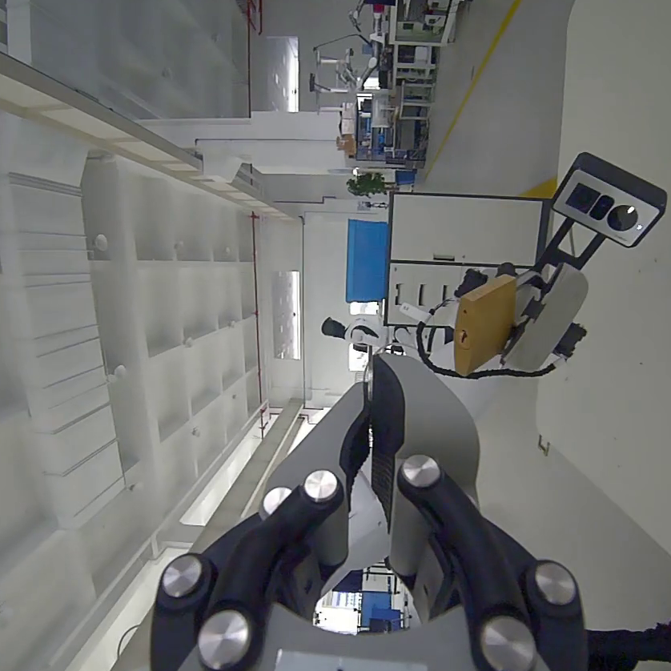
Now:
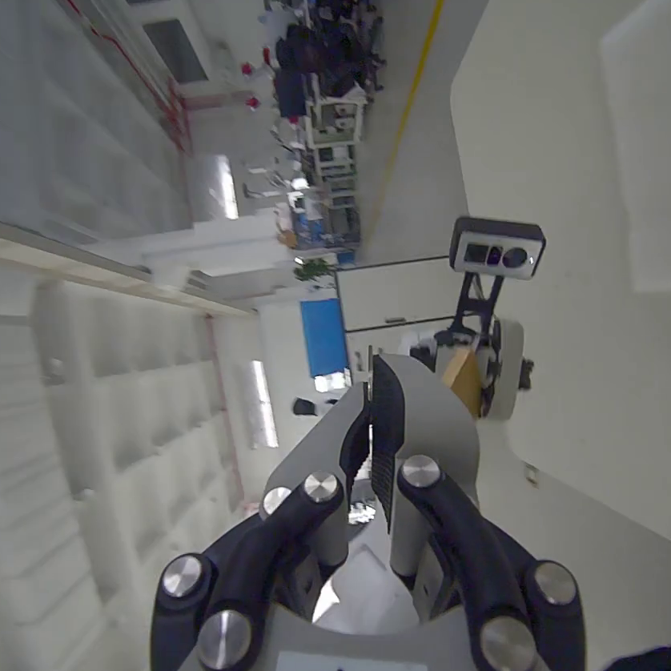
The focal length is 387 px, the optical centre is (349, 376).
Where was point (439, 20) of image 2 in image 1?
out of view
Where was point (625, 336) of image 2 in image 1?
out of view
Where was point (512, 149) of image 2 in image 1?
[633, 95]
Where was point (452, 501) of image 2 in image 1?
on the gripper
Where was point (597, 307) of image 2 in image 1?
out of view
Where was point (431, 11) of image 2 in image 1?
out of view
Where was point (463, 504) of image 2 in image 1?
on the gripper
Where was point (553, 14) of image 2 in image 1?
out of view
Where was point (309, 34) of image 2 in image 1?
out of view
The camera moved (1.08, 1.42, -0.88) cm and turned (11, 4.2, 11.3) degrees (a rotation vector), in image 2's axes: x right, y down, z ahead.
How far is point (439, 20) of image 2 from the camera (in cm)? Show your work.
In image 1: out of view, so can't triangulate
Depth by eye: about 227.4 cm
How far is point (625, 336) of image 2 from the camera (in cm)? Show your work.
In image 1: out of view, so can't triangulate
Depth by eye: about 33.0 cm
